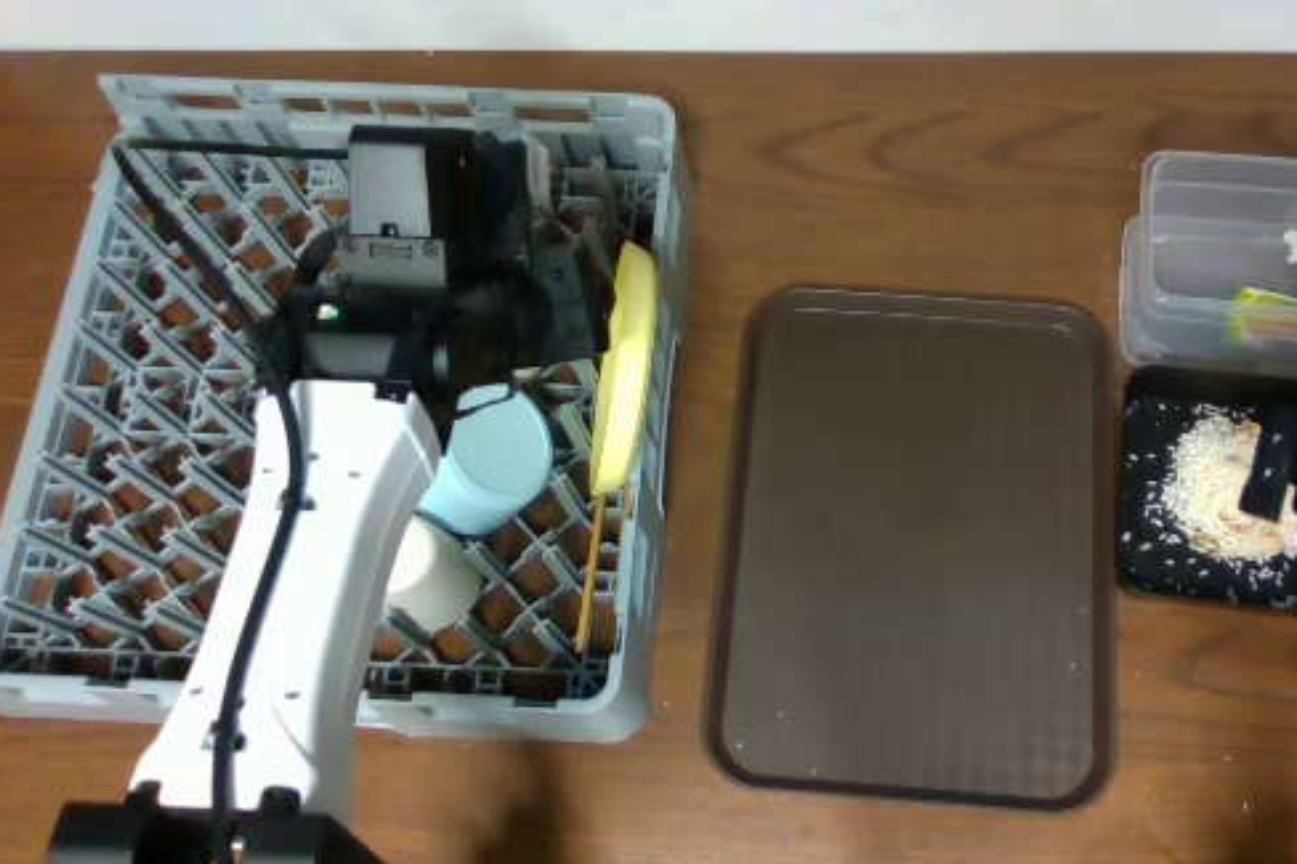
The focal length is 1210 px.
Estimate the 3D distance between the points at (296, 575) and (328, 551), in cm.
1.5
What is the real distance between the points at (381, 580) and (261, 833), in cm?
12.4
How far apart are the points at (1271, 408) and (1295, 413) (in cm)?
1.4
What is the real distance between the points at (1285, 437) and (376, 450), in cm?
50.1
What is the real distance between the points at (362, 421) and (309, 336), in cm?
5.3
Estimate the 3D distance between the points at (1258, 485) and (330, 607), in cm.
50.8
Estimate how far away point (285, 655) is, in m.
0.44
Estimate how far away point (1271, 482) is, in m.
0.70
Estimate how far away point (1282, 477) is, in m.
0.70
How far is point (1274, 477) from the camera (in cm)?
69.7
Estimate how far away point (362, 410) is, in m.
0.49
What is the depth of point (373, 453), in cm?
48.7
